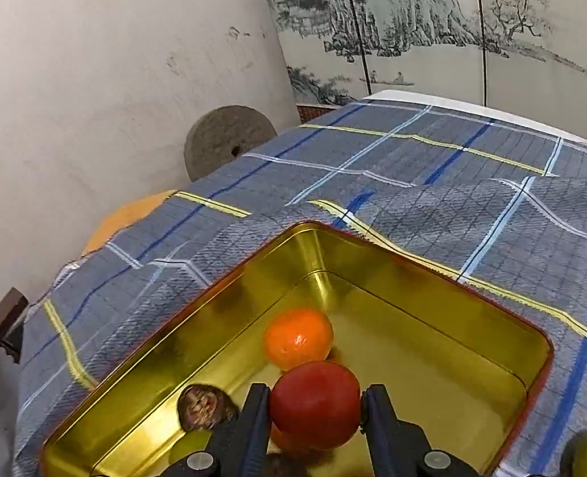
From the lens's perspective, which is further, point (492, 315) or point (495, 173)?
point (495, 173)

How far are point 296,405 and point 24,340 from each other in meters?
0.383

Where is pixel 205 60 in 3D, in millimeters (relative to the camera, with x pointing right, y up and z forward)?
(-407, 834, 1433)

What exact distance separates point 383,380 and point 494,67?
3.362 feet

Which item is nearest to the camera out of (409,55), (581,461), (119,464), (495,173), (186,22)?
(581,461)

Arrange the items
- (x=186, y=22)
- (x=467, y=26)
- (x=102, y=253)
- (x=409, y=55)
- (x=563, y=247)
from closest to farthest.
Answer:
(x=563, y=247) < (x=102, y=253) < (x=467, y=26) < (x=409, y=55) < (x=186, y=22)

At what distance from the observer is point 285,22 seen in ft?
4.542

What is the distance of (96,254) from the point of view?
389mm

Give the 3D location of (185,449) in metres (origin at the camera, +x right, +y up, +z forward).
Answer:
(-0.054, -0.098, 0.140)

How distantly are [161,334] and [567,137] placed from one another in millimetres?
518

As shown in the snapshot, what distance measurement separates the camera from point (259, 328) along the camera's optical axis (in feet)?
0.746

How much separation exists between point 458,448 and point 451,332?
67 millimetres

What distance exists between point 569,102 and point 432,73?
51.2 cm

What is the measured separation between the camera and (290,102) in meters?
1.747

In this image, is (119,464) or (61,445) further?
(119,464)

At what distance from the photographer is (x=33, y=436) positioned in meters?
0.160

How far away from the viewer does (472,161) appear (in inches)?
13.35

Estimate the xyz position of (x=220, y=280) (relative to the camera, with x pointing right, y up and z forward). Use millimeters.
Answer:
(-43, -24, 204)

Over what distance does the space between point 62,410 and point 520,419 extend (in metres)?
0.262

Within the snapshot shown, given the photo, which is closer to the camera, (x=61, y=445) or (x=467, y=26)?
(x=61, y=445)

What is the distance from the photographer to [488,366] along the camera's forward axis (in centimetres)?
16.3

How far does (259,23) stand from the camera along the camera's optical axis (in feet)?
4.865

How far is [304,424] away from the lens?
96mm
